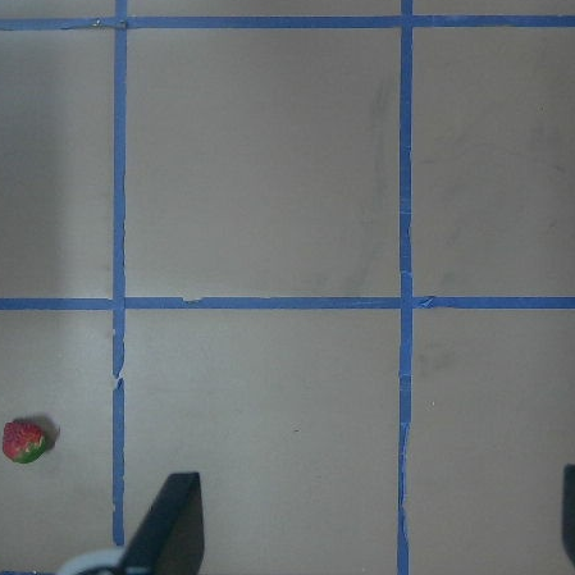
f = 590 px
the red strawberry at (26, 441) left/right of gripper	left
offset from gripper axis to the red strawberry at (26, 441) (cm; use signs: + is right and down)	-26.7, 11.7
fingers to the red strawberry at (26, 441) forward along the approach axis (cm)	31.3
